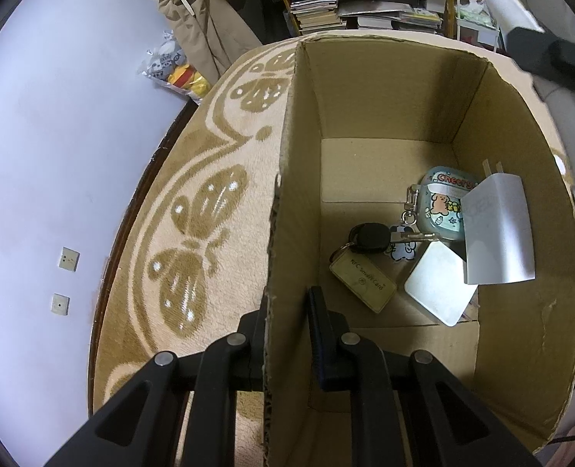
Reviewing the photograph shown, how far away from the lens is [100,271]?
827 millimetres

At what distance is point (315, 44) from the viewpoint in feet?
0.387

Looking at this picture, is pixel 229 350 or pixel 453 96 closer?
pixel 229 350

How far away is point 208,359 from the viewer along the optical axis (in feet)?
0.214

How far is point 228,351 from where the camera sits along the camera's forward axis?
0.069 m

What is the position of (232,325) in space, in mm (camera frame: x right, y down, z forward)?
(-50, 82, 197)

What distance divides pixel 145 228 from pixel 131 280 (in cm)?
7.6

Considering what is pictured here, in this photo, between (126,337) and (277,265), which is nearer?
(277,265)

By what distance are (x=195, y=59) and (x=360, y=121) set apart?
0.957 m

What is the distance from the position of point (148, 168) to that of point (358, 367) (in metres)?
1.184

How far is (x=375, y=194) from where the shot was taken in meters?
0.185

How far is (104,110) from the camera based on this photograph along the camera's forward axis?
663mm

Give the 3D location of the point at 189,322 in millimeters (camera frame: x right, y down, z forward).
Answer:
(-100, 90, 215)

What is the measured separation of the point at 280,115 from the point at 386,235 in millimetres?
203

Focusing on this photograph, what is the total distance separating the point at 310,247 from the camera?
0.139 m

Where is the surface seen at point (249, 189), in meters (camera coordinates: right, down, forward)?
(-0.040, -0.046, 0.244)

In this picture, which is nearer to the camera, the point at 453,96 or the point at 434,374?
the point at 434,374

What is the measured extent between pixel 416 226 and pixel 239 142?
0.226 meters

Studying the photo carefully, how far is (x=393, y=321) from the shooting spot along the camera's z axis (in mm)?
153

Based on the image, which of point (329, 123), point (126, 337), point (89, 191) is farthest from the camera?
point (89, 191)

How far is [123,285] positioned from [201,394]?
1.014 ft

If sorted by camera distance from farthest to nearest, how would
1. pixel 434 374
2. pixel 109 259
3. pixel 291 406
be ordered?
pixel 109 259 → pixel 291 406 → pixel 434 374

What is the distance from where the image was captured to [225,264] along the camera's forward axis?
0.728 ft
